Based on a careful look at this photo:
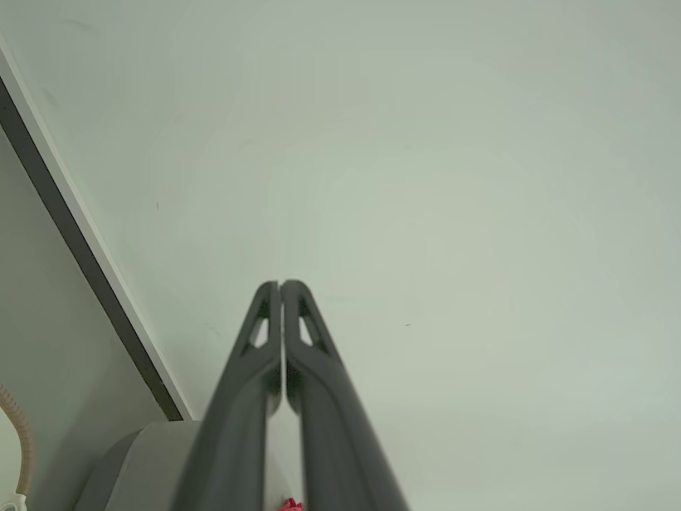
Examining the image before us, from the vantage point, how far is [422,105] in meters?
0.603

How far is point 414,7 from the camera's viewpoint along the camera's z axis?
1.760ft

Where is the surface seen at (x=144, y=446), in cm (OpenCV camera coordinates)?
(-32.5, 32.2, 63.1)

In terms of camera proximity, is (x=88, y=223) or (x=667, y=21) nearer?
(x=667, y=21)

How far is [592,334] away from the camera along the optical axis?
0.856m

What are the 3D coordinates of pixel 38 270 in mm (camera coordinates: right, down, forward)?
(-499, 24, 602)

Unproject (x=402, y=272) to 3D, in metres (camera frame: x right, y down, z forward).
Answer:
(0.109, 0.030, 0.754)

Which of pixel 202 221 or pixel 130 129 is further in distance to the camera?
pixel 202 221

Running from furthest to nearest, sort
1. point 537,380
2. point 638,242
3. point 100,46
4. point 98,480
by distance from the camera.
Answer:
1. point 537,380
2. point 638,242
3. point 98,480
4. point 100,46

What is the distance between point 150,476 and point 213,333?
0.959ft

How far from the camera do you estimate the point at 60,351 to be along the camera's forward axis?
2.042 ft

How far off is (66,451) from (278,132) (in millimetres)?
628

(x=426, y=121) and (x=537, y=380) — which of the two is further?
(x=537, y=380)

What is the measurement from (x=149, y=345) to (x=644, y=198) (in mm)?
918

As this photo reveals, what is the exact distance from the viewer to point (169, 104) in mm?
566

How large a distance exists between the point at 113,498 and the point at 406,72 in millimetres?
758

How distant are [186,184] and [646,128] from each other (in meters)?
0.686

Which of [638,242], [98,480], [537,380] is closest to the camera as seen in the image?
[98,480]

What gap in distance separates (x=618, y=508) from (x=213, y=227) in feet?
4.458

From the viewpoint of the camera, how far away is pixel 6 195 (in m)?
0.553

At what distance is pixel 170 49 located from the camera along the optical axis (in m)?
0.529

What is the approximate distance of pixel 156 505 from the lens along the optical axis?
0.525 m

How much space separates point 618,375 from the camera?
922mm
